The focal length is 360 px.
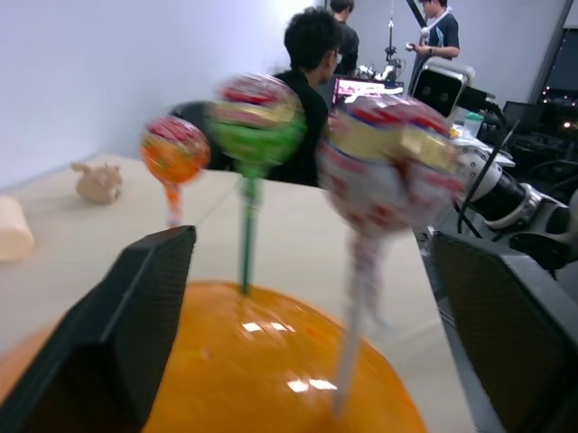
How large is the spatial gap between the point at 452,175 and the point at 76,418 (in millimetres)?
146

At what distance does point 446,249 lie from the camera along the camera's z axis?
3.73 inches

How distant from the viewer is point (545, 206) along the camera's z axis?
412 mm

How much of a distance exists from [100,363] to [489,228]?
0.491 m

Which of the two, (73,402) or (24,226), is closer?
(73,402)

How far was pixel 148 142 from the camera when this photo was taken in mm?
446

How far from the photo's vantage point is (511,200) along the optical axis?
421 mm

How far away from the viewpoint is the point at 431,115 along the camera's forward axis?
0.489 feet

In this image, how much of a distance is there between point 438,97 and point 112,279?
37.6 centimetres

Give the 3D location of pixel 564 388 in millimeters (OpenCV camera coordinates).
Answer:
(48, 29, 59)

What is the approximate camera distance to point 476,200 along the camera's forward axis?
425 mm

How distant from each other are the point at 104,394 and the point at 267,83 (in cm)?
18.5

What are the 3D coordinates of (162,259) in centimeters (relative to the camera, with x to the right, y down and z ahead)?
(-2.7, 0.9, 7.7)

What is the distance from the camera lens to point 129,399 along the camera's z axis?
0.215 feet

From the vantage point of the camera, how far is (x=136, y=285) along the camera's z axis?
65mm

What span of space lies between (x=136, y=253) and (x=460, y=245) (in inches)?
2.98

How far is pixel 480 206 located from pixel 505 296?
411 mm

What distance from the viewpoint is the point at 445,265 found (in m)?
0.095

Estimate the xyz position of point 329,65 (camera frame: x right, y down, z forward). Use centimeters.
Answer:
(14.0, -49.7, 114.4)

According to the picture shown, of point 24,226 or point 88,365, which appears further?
point 24,226
